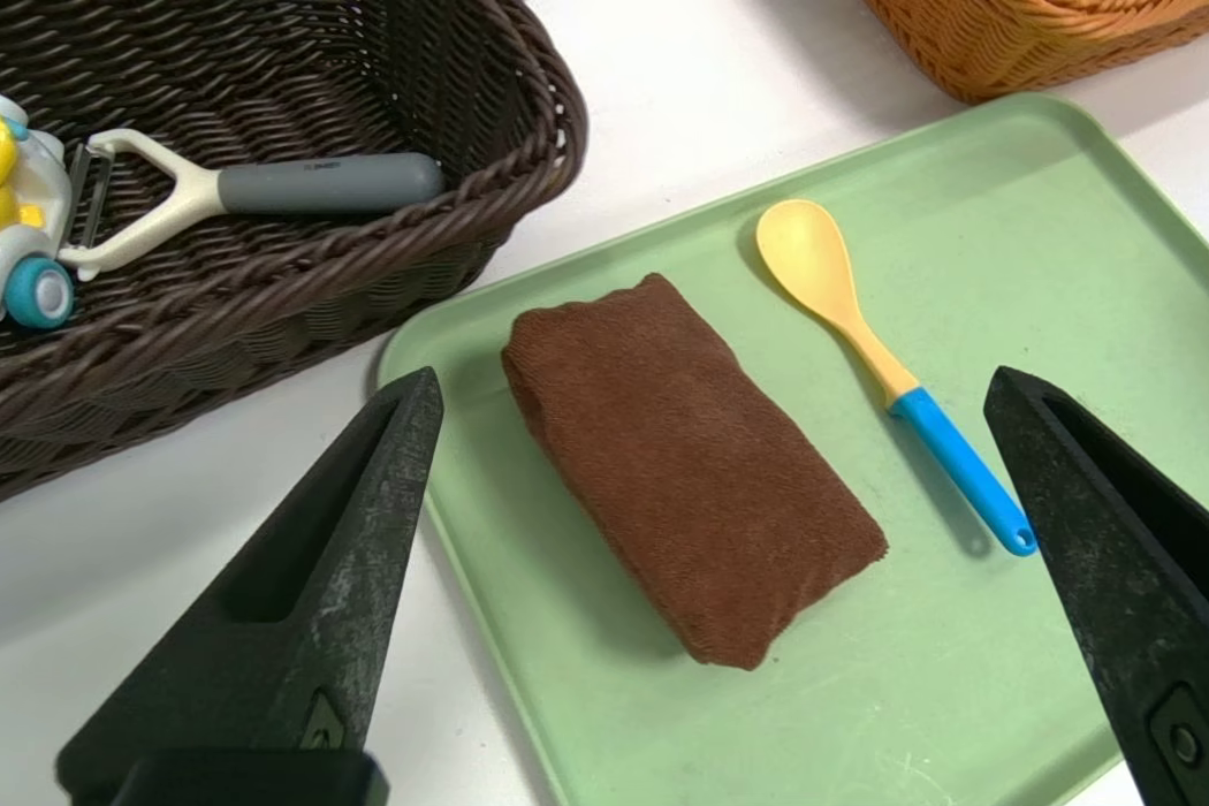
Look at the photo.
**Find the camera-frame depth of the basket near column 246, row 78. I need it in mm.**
Roughly 328 mm.

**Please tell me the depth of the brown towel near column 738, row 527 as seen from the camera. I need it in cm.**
Around 22.9 cm.

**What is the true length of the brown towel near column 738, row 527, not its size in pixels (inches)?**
Roughly 5.0 in.

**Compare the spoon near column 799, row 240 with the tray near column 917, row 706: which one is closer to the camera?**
That would be the tray.

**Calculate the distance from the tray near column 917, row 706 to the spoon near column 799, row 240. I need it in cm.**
Looks like 20.3 cm.

